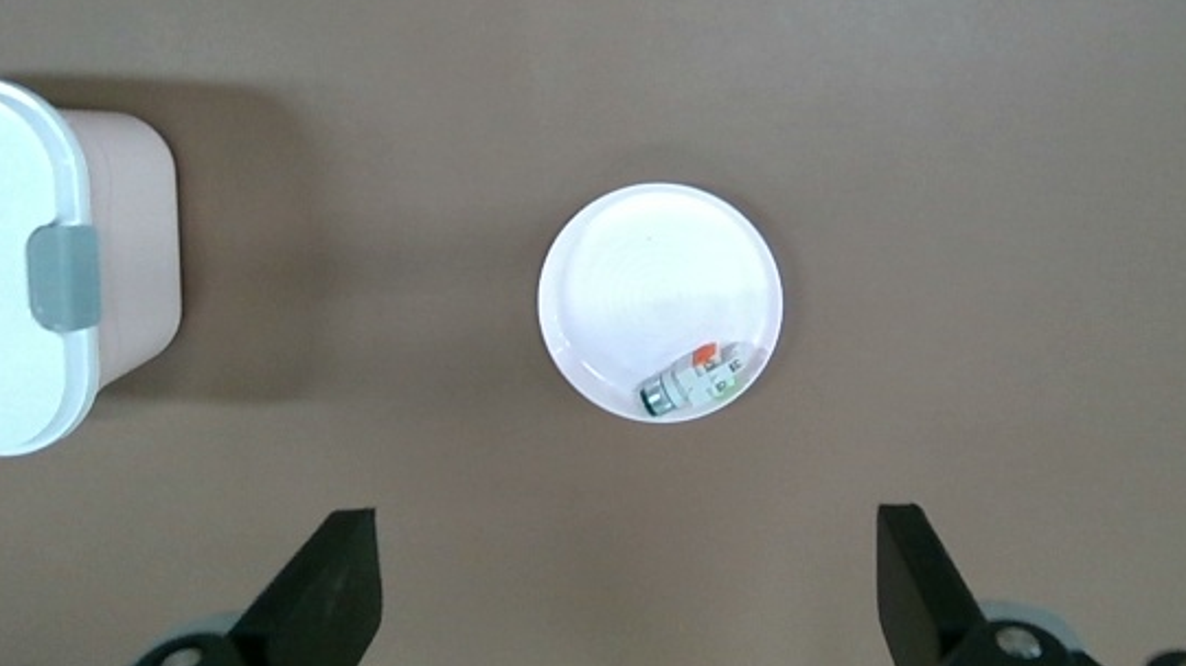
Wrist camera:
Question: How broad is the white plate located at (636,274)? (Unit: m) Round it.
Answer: 0.19 meters

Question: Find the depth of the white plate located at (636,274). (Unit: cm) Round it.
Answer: 65 centimeters

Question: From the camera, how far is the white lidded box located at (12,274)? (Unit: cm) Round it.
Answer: 52 centimeters

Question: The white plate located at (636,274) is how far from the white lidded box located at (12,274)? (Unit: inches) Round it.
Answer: 16 inches

